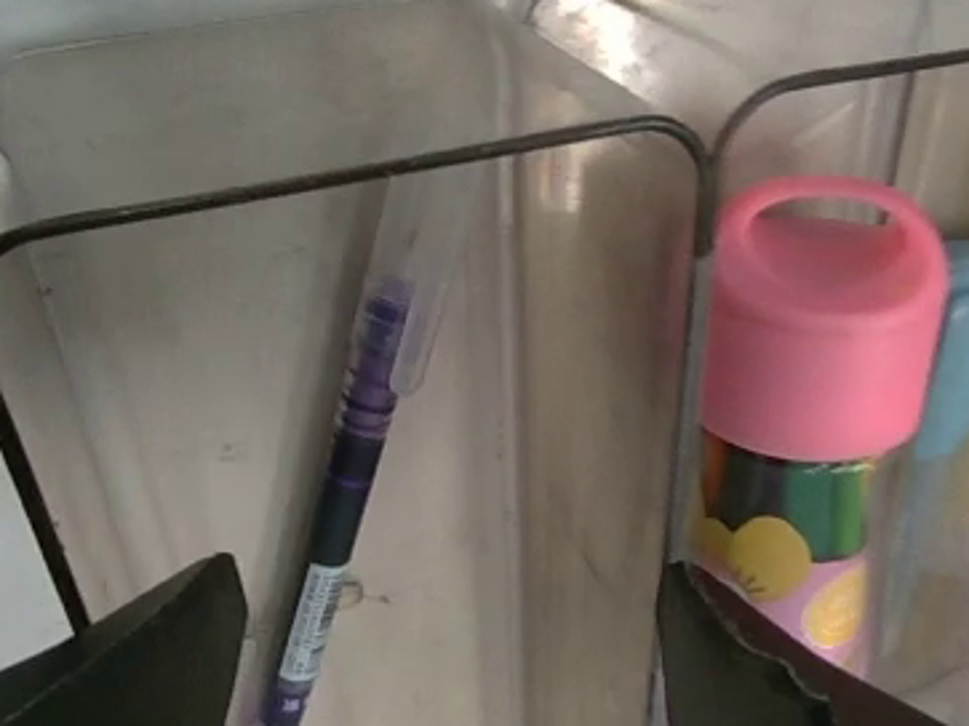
> Would a small pan to the right move the pink-capped tube closer to the edge of the picture?
[A] yes
[B] no
[B]
> For 'the gripper does not have the pink-capped tube on its ___ side' to be inaccurate in the camera view, which word goes in the blank, left or right?
[A] left
[B] right
[B]
